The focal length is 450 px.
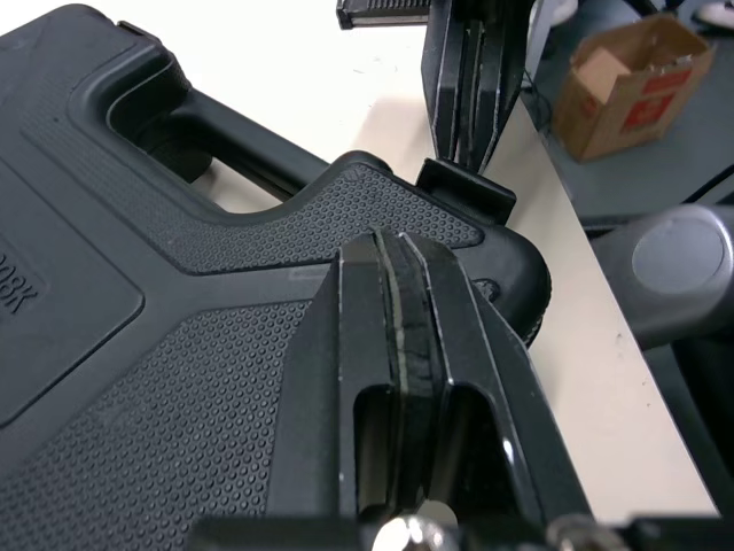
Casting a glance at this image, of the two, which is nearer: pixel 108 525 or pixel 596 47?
pixel 108 525

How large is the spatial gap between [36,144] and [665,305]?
1.179ft

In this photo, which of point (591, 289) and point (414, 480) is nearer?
point (414, 480)

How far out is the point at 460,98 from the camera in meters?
0.155

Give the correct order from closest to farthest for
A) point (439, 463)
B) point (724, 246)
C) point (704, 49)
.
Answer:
point (439, 463) → point (724, 246) → point (704, 49)

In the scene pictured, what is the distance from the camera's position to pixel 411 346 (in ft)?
0.199

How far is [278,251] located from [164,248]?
0.034 meters

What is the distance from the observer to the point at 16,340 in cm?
11.4

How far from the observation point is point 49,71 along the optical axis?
174mm

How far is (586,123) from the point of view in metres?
0.982

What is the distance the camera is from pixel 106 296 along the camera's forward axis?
0.117 metres

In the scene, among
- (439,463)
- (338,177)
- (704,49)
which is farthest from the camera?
(704,49)

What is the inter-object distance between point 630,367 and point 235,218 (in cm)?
14.8

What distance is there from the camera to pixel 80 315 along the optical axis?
0.115 meters

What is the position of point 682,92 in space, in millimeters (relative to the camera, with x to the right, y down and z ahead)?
(690, -395, 962)

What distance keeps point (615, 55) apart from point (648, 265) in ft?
3.060

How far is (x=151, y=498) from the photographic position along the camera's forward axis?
0.280 ft

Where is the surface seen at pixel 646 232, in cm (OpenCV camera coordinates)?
(21.5, -3.2, 34.1)

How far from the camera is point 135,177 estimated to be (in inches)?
5.54

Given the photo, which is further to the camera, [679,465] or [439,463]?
[679,465]

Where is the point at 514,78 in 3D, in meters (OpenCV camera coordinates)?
(0.051, -0.068, 0.154)

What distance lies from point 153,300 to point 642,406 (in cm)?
16.1
